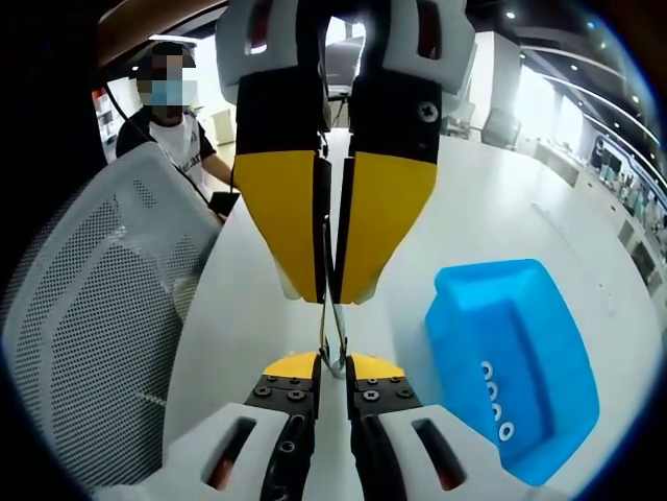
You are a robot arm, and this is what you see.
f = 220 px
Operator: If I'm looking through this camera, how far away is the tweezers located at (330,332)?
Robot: 16.1 cm
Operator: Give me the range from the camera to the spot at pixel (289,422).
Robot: 5.3 cm
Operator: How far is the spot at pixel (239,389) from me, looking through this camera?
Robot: 12.5 cm
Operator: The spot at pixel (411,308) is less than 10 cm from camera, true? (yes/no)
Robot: no
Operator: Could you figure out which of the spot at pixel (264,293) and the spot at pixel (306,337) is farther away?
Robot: the spot at pixel (264,293)
